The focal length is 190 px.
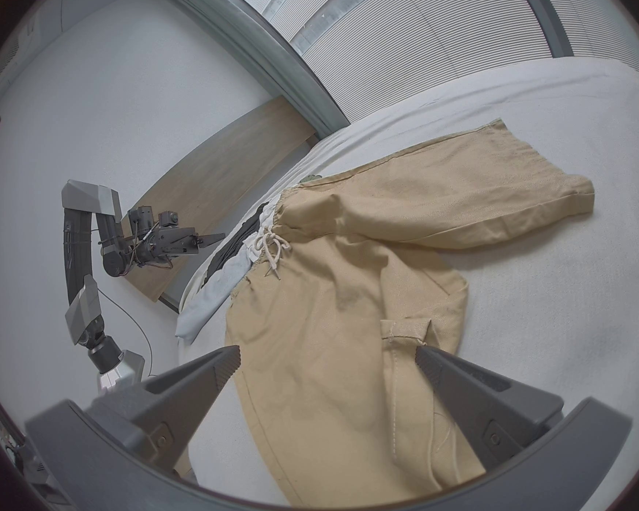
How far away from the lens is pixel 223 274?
0.479 metres

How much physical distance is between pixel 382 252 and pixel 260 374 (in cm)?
18.5

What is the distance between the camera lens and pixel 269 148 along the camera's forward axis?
1.078 m

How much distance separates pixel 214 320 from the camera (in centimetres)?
37.8

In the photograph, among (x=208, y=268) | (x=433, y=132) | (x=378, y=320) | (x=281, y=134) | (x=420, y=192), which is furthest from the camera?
(x=281, y=134)

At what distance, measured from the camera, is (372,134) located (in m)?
0.505

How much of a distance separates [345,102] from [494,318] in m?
1.414

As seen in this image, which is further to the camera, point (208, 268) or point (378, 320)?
point (208, 268)

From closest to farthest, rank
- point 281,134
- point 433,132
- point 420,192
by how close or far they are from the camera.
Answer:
point 420,192
point 433,132
point 281,134

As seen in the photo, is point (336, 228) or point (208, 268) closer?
point (336, 228)

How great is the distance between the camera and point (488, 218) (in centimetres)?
10.2

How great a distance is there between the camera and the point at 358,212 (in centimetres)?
18.4

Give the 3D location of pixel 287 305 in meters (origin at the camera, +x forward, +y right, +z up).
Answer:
(0.243, -0.042, -0.065)

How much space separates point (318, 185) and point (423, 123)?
290 millimetres

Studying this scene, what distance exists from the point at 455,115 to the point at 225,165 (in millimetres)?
1065

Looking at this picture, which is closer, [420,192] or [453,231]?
[453,231]

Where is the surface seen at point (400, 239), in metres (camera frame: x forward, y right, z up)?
(0.151, 0.069, 0.013)

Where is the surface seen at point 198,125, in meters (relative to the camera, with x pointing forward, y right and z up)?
(0.852, -0.713, 0.751)

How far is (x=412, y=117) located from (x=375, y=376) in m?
0.581

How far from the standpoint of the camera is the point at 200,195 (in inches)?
34.14

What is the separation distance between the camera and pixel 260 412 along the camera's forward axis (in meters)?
0.147

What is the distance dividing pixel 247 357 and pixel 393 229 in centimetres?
23.0

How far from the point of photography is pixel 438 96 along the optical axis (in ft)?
1.372
